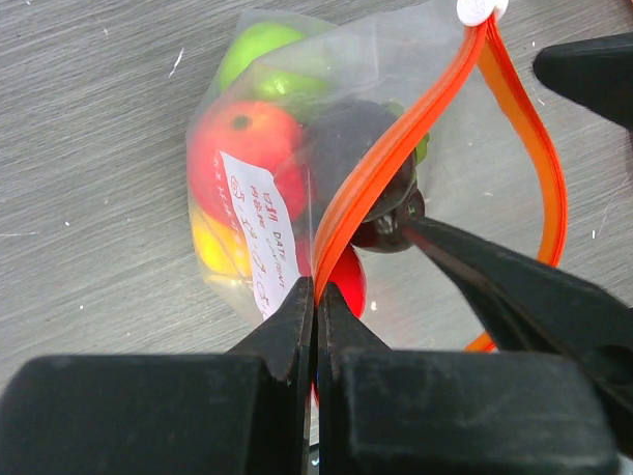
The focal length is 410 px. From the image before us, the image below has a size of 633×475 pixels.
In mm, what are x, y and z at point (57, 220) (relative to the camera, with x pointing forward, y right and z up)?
(332, -212, 14)

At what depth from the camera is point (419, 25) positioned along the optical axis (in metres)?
0.339

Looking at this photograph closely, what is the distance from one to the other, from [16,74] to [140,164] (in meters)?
0.109

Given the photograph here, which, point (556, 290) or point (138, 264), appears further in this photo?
point (138, 264)

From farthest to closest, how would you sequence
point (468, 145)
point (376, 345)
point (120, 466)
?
point (468, 145), point (376, 345), point (120, 466)

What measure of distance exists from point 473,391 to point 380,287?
1.160 ft

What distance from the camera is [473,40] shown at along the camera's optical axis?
142mm

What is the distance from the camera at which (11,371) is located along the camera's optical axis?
1.148 ft

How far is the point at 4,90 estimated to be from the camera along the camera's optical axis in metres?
0.310

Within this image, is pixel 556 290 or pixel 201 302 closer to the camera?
pixel 556 290

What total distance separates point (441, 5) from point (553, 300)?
1.068 ft

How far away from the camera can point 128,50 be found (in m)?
0.316

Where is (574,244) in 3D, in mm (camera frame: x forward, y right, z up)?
(400, 257, -7)

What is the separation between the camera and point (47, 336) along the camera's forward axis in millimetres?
348

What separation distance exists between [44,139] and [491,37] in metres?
0.328

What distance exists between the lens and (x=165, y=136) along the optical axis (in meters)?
0.331

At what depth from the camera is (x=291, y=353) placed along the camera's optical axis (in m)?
0.080

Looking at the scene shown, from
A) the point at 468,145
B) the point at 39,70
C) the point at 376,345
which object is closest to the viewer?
the point at 376,345

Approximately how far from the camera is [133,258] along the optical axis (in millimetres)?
346

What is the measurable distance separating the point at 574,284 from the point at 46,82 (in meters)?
0.370

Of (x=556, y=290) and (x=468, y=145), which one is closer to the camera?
(x=556, y=290)

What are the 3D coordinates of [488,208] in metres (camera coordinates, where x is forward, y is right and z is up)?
(0.381, 0.162, 0.027)

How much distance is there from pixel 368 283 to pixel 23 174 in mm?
302
